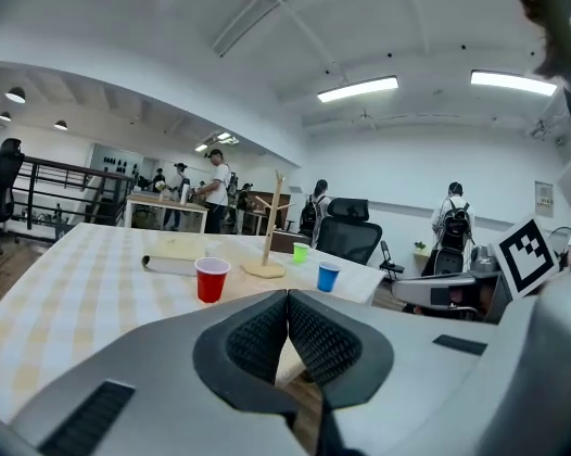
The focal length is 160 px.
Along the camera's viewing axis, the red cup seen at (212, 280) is 0.32 m out.
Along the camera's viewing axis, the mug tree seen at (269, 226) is 0.58 m out.
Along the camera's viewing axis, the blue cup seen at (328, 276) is 0.50 m out.
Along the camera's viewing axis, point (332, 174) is 3.80 m out.
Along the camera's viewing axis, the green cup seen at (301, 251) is 0.75 m out.
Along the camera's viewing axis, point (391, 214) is 3.07 m out.
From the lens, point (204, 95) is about 2.11 m away.
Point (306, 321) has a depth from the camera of 0.09 m.
